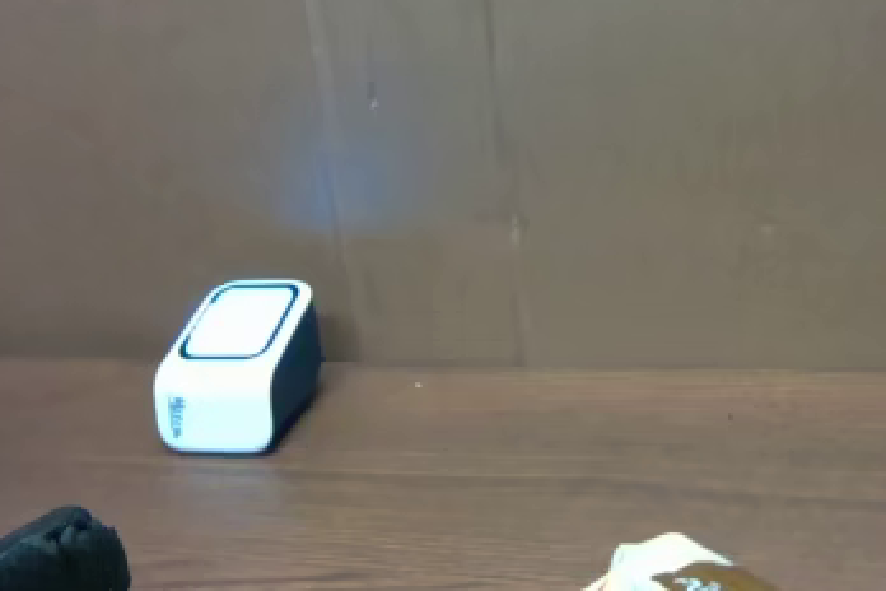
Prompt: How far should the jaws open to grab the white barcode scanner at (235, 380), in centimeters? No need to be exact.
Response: Maybe 12 centimeters.

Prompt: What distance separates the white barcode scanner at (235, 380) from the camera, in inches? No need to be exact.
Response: The depth is 22 inches.

